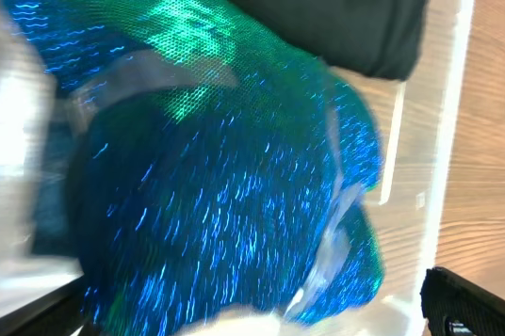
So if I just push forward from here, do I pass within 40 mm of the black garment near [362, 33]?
no
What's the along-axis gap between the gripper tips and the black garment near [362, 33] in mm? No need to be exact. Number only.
141
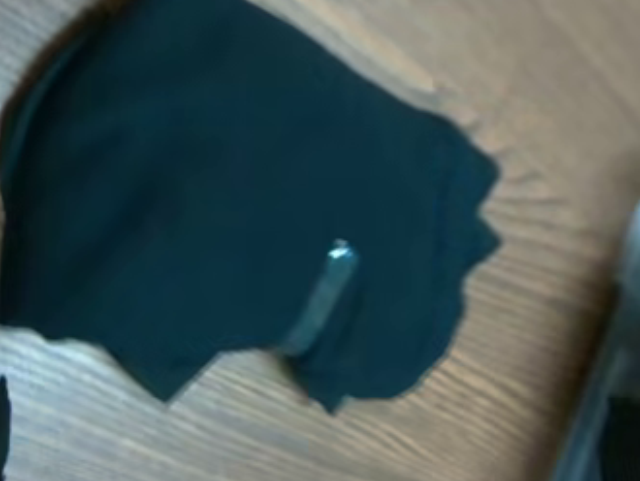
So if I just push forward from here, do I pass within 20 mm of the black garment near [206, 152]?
no
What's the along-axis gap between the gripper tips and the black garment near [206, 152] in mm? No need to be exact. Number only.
144
